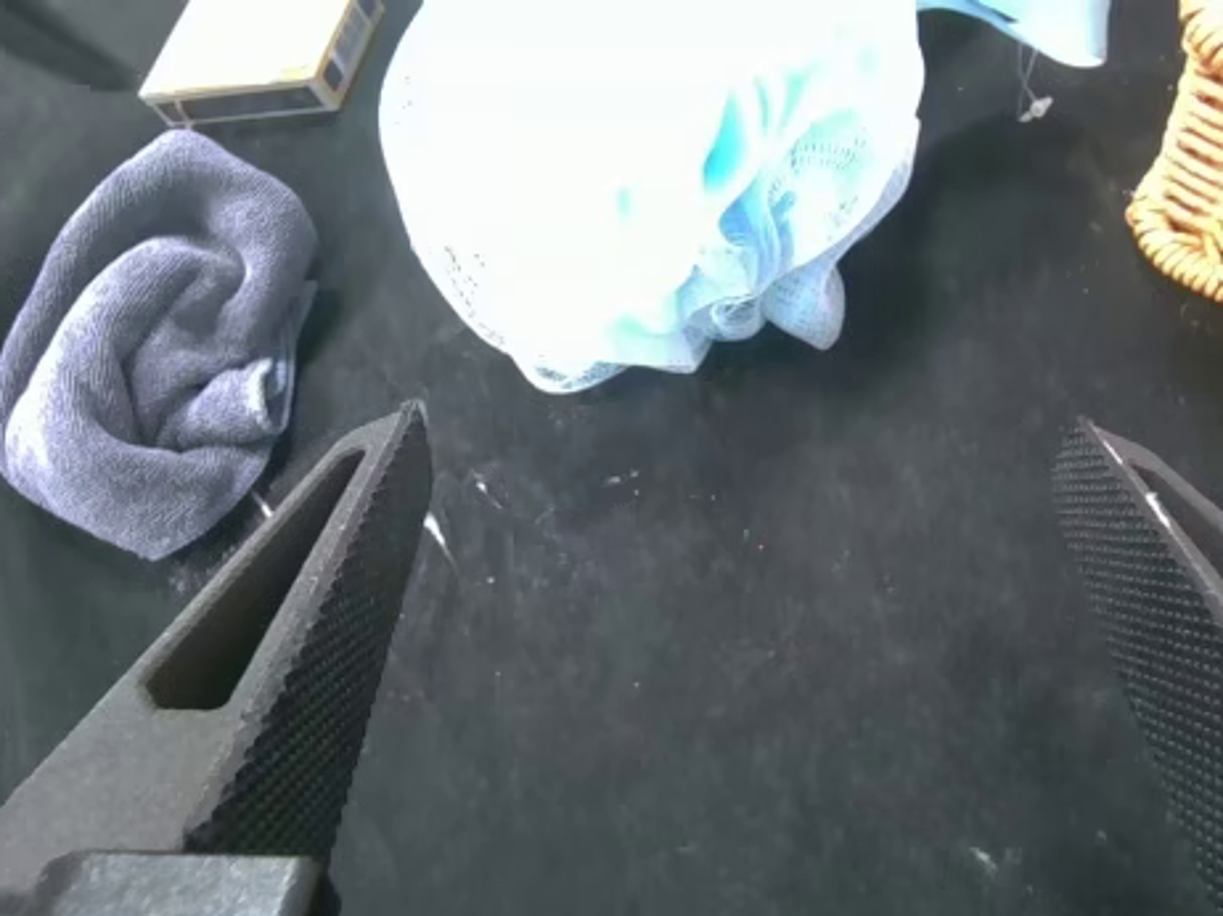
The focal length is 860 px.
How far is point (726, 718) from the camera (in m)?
0.20
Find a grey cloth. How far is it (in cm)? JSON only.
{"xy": [152, 334], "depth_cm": 26.9}
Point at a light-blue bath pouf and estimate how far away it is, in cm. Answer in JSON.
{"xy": [660, 160], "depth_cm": 18.6}
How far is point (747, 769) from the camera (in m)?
0.20
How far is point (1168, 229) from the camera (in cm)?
22.0
